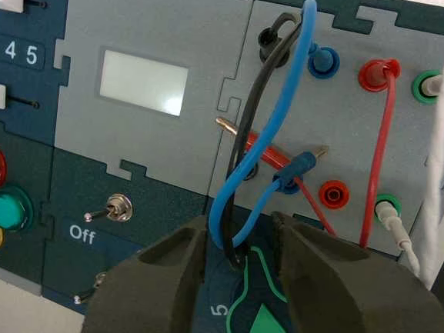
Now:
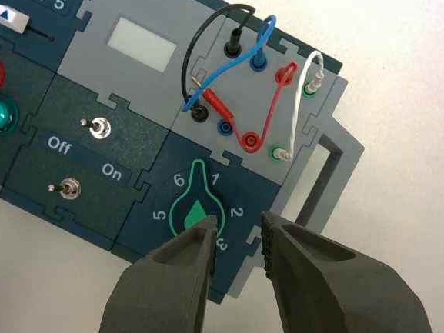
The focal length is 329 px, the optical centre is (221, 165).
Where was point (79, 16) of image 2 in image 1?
[57, 66]
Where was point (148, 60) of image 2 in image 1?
[155, 102]
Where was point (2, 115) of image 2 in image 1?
[16, 210]
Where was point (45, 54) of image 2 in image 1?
[36, 127]
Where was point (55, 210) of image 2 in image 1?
hidden
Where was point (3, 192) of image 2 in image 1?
[45, 291]
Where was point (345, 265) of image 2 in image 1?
on the gripper
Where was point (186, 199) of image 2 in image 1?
[246, 305]
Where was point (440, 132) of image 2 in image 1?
out of view
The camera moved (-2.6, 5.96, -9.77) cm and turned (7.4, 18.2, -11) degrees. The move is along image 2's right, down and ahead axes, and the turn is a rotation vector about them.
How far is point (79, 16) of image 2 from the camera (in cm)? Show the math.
Match in image 1: (57, 66)
Lens distortion: small
With the camera's turn undone = (57, 66) rotated by (-7.4, -18.2, 11) degrees = (-67, 47)
Disparity in x = -67 - 79 = -146 px
Pixels from centre = -67 - 221 = -288 px
Depth = (focal length × move right - pixels from centre × move ahead) / disparity = (329 × (-2.6) - (-288) × (-9.77)) / (-146) = (-855.4 - 2813.76) / (-146) = -3669.16 / (-146) = 25.1 cm
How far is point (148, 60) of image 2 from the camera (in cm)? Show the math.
Match in image 1: (155, 102)
Lens distortion: small
With the camera's turn undone = (155, 102) rotated by (-7.4, -18.2, 11) degrees = (49, 117)
Disparity in x = 49 - 148 = -99 px
Pixels from centre = 49 - 221 = -172 px
Depth = (focal length × move right - pixels from centre × move ahead) / disparity = (329 × (-2.6) - (-172) × (-9.77)) / (-99) = (-855.4 - 1680.44) / (-99) = -2535.84 / (-99) = 25.6 cm
